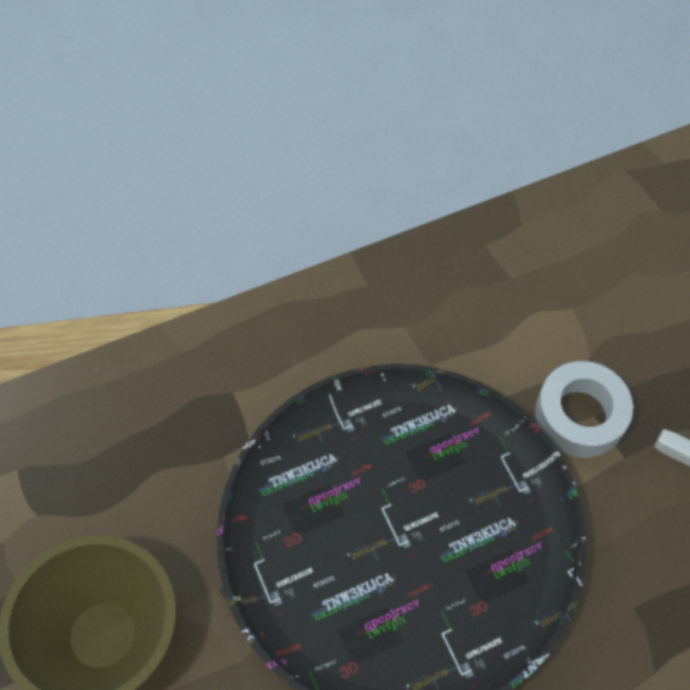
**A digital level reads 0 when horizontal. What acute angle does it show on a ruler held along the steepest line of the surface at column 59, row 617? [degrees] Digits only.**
53

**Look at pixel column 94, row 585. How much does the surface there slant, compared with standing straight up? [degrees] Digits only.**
36

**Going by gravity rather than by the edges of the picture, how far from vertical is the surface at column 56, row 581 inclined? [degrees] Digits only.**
30

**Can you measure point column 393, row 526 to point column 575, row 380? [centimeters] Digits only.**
14.2

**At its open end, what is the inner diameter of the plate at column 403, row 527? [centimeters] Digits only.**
19.7

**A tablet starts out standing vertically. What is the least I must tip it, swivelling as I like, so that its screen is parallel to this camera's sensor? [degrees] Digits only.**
62

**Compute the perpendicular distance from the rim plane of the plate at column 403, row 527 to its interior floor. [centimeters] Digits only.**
1.5

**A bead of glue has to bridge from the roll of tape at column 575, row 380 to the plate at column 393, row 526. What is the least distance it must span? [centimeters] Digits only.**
0.6

